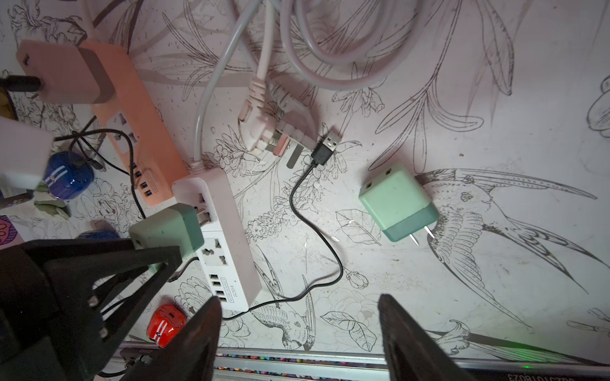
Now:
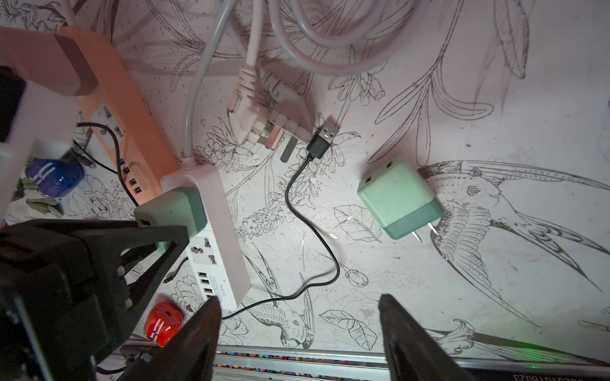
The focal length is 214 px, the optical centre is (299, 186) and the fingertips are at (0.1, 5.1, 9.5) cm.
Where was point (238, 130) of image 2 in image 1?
[247, 138]
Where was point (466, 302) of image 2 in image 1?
[461, 303]
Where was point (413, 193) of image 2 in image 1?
[410, 198]
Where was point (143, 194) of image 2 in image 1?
[153, 197]
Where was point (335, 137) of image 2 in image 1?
[338, 145]
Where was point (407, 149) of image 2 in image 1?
[405, 157]
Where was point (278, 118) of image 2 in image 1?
[285, 127]
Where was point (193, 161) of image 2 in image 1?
[202, 165]
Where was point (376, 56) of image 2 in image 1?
[377, 73]
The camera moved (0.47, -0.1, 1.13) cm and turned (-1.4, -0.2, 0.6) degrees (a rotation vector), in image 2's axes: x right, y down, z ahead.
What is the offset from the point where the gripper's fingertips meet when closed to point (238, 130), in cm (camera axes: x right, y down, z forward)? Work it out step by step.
Same point in image 1: (247, 138)
Lens distortion: small
With the camera's turn undone = (247, 138) rotated by (1.4, 0.2, -0.6) degrees = (247, 133)
Parallax in x = 247 - 238 = 9 px, too small to triangulate
Depth ≈ 16.6 cm
Right of the camera ≈ -4.7 cm
Down from the camera ≈ -4.0 cm
From the fingertips = (right, down, depth) - fingertips = (-4.7, -4.0, 16.6) - (0.1, 5.1, 9.5) = (-4.8, -9.1, 7.1) cm
Between the fingers? no
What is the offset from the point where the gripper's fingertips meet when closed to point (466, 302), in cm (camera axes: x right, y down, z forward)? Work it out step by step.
Same point in image 1: (461, 303)
Lens distortion: small
With the camera's turn undone = (461, 303) rotated by (1.4, 0.2, -0.6) degrees = (461, 295)
Parallax in y = 295 - 302 = -7 px, too small to triangulate
Depth ≈ 18.8 cm
Right of the camera ≈ 14.7 cm
Down from the camera ≈ 9.5 cm
From the fingertips = (right, down, depth) - fingertips = (14.7, 9.5, 18.8) - (0.1, 5.1, 9.5) = (14.6, 4.4, 9.3) cm
Between the fingers? no
